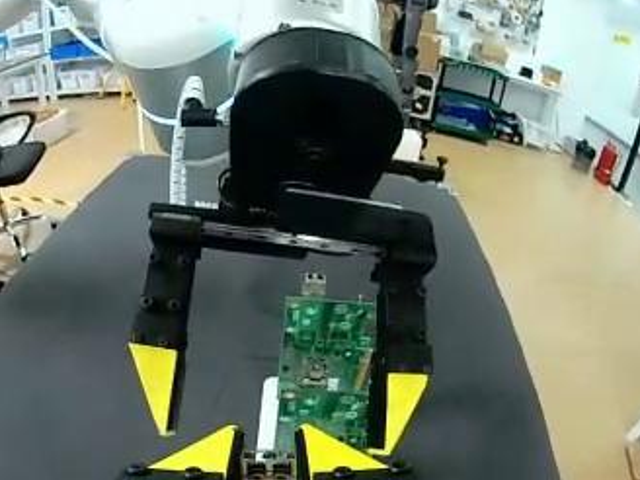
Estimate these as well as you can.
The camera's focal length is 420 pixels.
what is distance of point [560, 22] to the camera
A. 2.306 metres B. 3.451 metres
B
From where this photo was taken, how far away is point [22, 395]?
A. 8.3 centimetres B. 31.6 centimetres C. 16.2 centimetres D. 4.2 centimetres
B
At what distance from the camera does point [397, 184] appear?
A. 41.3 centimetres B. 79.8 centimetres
B
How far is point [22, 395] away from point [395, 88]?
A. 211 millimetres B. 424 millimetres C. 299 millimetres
B
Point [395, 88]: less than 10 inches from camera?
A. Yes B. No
A
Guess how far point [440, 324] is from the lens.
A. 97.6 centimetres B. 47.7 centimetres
B
